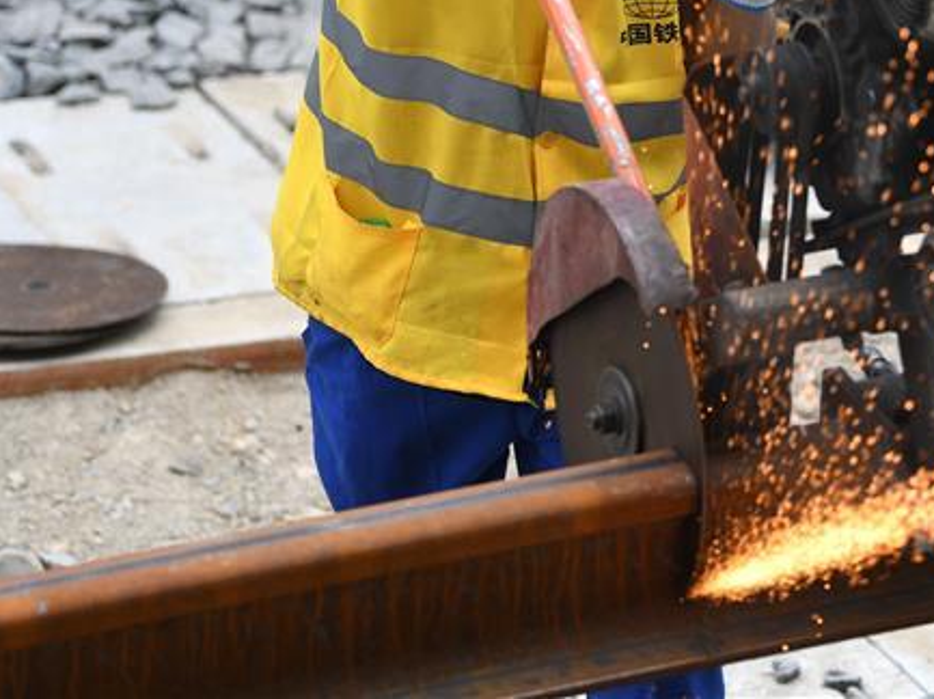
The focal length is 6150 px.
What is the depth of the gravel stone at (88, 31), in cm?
1349.2
